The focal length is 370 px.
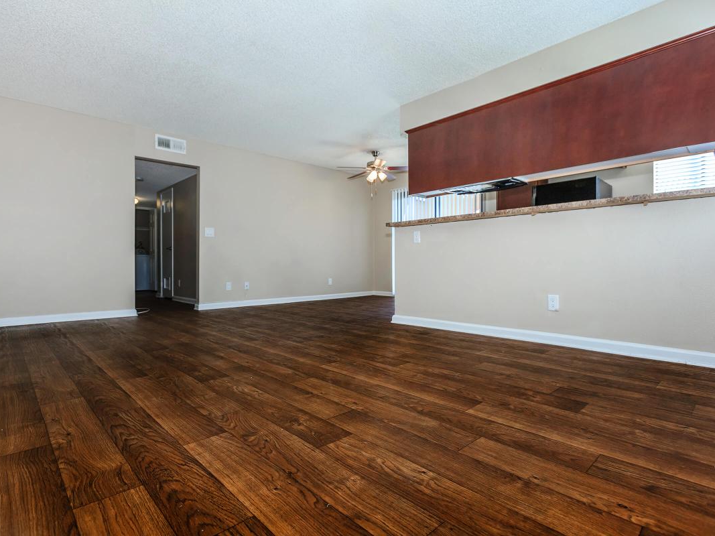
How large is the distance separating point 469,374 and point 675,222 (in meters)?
1.75

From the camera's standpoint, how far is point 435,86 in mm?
3781

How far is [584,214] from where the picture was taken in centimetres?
284

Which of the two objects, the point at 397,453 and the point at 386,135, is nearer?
the point at 397,453

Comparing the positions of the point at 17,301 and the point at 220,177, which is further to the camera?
the point at 220,177

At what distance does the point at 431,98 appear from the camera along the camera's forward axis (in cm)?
395

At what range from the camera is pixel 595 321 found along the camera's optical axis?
2756 millimetres

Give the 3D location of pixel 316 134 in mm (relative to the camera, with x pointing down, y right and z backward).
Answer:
(-1876, -577, -5159)

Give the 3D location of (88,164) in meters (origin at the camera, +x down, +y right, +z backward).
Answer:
(-1.25, -3.26, -4.39)

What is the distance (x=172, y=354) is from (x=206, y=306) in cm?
298

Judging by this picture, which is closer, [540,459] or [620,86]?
[540,459]

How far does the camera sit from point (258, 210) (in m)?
5.98

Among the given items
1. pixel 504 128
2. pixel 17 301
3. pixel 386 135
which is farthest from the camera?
pixel 386 135

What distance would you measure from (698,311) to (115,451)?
3.19 metres

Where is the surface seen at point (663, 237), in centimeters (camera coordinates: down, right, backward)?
(-20, 204, -250)

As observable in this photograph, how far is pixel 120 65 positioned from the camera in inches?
131

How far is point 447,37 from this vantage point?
9.82 feet

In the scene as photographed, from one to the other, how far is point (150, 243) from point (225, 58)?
841 cm

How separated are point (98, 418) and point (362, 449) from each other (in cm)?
110

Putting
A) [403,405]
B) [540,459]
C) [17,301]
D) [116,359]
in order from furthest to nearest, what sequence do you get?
[17,301], [116,359], [403,405], [540,459]

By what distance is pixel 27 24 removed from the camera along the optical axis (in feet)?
8.96

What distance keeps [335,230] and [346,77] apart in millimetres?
3646

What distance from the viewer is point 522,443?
128 centimetres
